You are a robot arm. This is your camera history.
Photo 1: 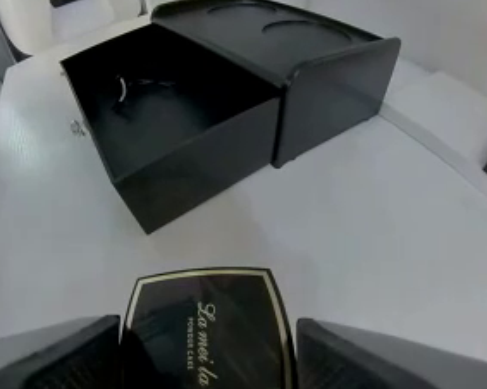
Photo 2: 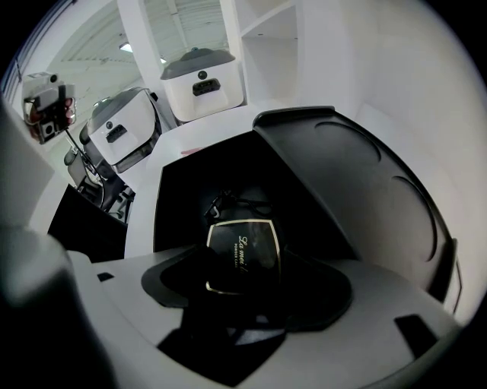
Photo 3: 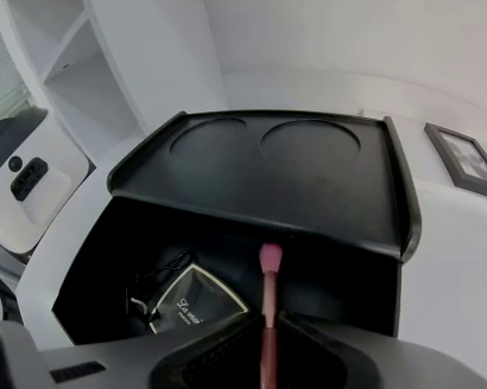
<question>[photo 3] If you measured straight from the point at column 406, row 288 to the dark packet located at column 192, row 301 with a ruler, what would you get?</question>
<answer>About 172 mm</answer>
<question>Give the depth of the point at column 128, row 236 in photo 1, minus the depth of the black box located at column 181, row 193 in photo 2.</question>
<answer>24 mm</answer>
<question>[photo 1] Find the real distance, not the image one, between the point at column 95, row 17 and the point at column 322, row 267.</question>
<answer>About 1023 mm</answer>
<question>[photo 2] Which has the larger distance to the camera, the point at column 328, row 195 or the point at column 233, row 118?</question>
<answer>The point at column 233, row 118</answer>
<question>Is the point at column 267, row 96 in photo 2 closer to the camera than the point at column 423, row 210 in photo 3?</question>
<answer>No</answer>
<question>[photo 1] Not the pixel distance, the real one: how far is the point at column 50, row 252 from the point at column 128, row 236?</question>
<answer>About 62 mm</answer>
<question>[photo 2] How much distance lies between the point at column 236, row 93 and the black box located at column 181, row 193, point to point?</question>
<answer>About 801 mm</answer>
